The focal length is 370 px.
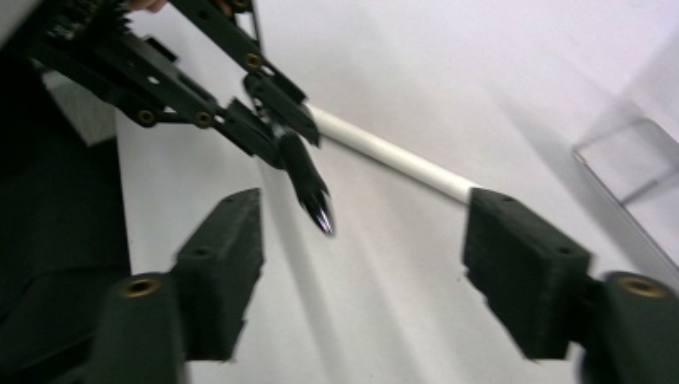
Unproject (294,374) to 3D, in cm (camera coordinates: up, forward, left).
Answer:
(-8.8, 17.5, 2.2)

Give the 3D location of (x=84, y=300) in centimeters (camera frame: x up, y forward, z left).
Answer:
(-6.4, 21.1, 15.1)

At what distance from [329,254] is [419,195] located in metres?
0.063

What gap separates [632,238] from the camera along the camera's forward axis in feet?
0.639

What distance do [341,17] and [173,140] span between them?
0.161 meters

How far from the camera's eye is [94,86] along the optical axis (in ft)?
0.447

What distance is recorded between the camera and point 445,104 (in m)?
0.243

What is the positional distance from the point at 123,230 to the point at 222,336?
0.206m

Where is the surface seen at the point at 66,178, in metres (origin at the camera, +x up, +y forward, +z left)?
(0.010, 0.256, 0.196)

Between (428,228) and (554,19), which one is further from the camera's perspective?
(554,19)

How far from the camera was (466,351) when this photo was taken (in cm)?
17.5

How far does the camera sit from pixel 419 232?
0.668ft

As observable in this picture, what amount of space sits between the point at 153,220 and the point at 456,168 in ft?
0.608

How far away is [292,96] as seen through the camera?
0.164 metres

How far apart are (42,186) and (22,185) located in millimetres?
15

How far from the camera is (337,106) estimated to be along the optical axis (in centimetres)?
24.8

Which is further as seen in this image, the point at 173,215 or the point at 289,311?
the point at 173,215

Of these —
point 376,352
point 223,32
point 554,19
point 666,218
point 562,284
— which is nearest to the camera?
point 562,284

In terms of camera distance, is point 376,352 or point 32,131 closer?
point 376,352

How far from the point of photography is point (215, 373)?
6.95 inches

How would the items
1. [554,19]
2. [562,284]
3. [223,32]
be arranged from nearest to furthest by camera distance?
1. [562,284]
2. [223,32]
3. [554,19]

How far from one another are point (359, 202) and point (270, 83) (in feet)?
0.292

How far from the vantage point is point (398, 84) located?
0.253 m
